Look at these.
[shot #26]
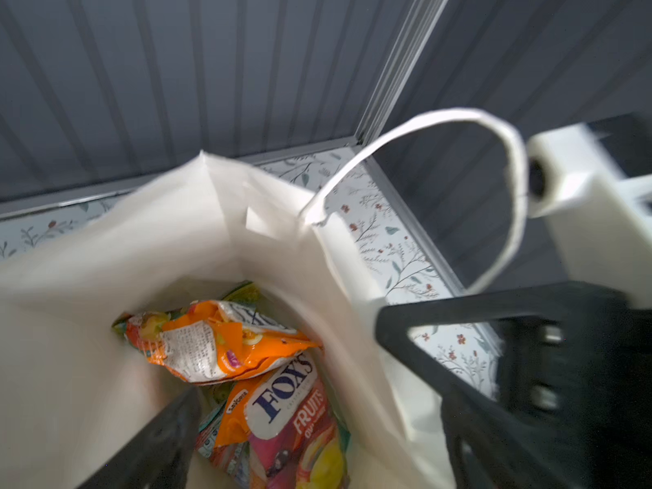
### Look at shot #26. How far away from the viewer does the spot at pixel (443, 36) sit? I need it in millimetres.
approx. 468 mm

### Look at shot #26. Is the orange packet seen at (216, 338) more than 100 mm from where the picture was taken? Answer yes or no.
yes

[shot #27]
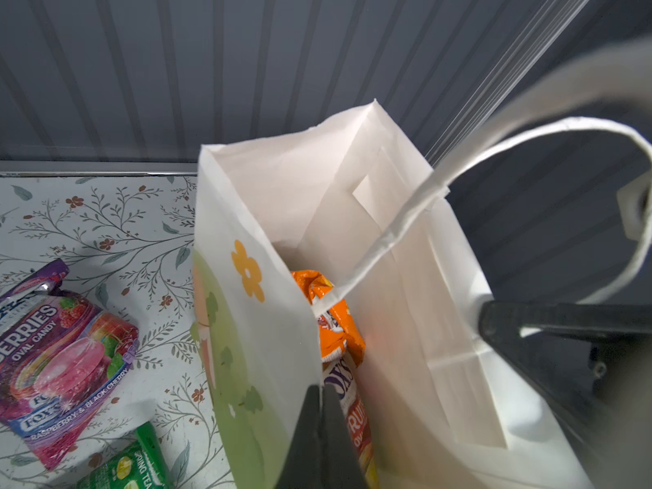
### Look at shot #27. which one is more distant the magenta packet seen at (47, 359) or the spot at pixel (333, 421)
the magenta packet seen at (47, 359)

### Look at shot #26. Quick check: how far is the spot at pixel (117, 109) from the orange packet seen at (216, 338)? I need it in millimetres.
approx. 342 mm

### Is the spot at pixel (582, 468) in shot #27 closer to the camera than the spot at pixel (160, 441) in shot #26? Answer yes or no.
no

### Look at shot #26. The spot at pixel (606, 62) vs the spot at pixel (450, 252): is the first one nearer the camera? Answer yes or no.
yes

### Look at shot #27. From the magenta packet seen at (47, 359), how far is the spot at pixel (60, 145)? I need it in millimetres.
approx. 303 mm

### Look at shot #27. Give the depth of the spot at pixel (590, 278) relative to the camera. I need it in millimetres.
approx. 425 mm

